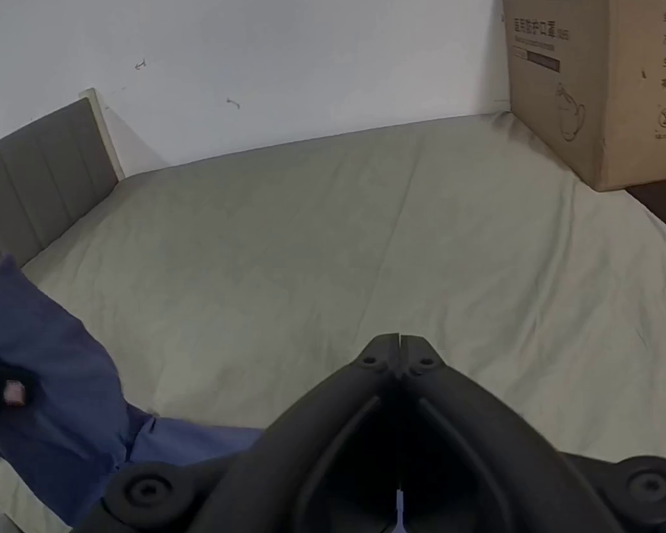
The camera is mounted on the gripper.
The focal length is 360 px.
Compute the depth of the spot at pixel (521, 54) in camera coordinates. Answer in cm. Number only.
78.7
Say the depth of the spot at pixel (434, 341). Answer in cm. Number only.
41.2
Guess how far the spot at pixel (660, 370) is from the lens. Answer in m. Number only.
0.275
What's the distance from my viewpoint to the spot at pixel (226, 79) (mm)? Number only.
1082
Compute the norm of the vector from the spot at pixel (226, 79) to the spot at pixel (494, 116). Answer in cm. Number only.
90.0
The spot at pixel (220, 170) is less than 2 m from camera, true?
yes
